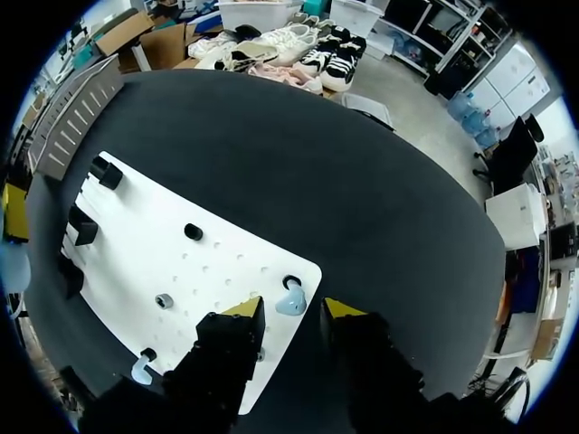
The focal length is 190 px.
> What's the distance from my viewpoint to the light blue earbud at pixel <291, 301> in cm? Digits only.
10.2
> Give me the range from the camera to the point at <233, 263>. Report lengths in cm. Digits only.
13.2
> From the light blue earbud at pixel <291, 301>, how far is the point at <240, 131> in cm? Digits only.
15.8
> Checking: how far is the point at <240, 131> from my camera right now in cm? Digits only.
16.5
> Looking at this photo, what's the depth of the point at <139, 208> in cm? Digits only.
13.0
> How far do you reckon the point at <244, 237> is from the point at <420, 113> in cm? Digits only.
209.7
